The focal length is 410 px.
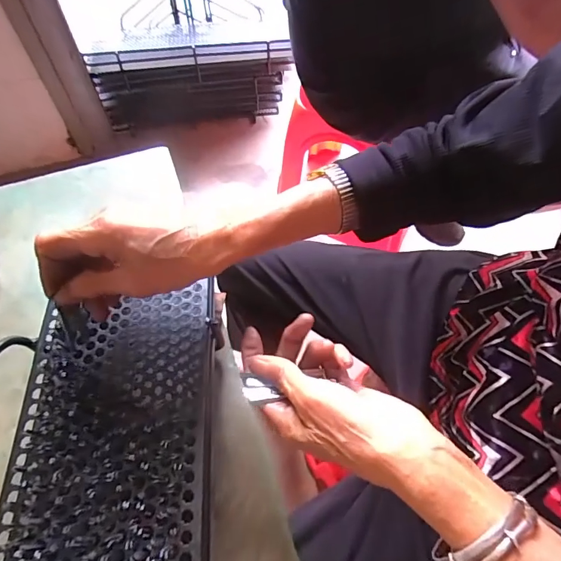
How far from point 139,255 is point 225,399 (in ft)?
0.61

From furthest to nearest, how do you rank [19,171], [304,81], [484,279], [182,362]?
1. [19,171]
2. [304,81]
3. [484,279]
4. [182,362]

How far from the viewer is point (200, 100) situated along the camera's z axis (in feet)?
4.55

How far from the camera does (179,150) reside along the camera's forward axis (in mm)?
1568

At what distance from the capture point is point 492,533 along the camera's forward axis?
0.774 feet

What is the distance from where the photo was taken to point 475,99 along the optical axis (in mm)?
320

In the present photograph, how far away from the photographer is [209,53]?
1.20 meters

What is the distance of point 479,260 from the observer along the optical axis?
51.2 centimetres

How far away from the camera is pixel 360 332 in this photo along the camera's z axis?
54.1 cm

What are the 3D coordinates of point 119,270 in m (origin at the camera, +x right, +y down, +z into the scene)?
(-0.116, -0.008, 0.300)

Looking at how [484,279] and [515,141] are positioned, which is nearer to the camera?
[515,141]

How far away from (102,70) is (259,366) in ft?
4.05

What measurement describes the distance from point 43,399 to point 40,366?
0.03 metres

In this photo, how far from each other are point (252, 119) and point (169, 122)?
0.31 meters

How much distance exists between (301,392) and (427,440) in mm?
82

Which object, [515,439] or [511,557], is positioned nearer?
[511,557]

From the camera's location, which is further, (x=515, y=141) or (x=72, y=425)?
(x=72, y=425)

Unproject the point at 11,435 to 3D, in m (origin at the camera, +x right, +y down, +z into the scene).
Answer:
(-0.251, 0.143, 0.405)

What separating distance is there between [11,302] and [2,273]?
4.5 centimetres

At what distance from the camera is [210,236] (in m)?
0.30

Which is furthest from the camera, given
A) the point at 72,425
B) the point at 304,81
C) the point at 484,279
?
the point at 304,81

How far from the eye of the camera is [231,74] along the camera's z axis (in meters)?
1.29

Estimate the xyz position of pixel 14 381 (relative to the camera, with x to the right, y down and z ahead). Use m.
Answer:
(-0.264, 0.099, 0.426)
